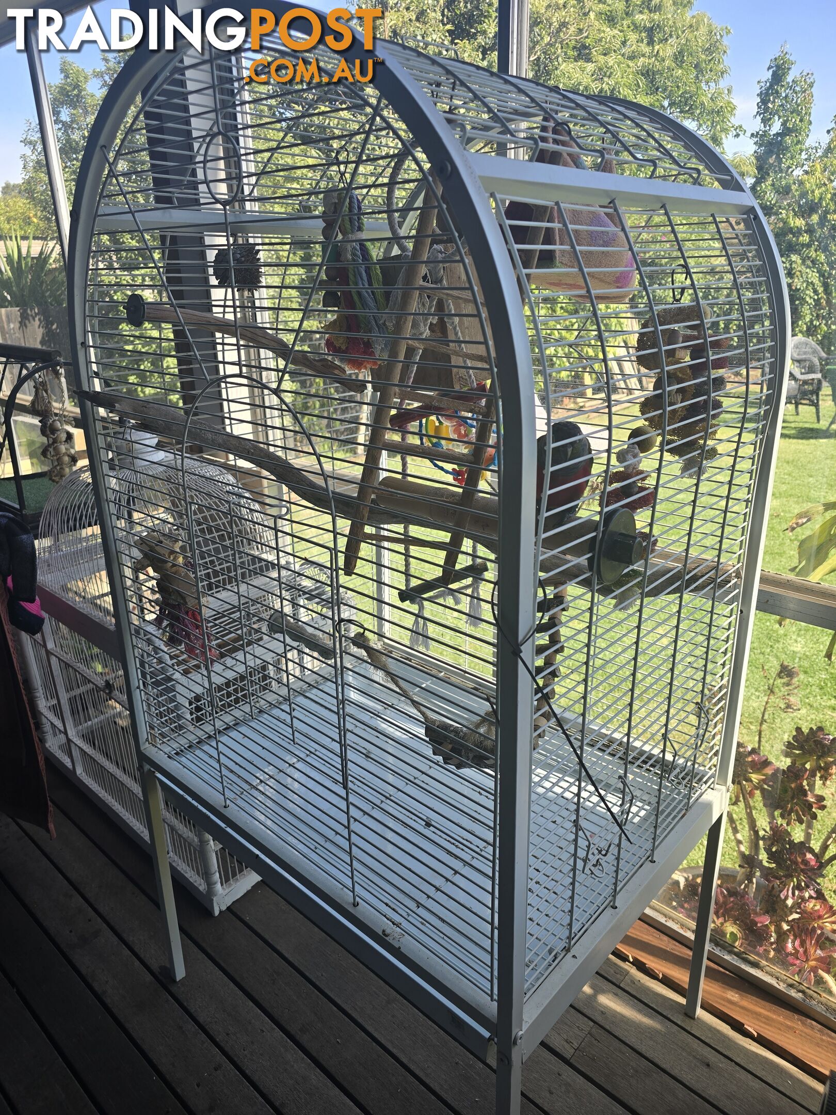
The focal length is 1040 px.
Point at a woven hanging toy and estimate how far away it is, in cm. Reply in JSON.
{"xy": [351, 286], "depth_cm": 123.9}
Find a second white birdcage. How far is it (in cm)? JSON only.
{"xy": [98, 693], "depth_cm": 228.7}
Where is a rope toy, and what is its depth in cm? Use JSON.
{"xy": [54, 427], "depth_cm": 221.6}
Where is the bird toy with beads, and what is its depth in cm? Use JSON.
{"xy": [631, 474], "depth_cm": 129.3}
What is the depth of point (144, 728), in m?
1.714
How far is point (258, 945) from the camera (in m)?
1.991
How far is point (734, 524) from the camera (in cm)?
146.1
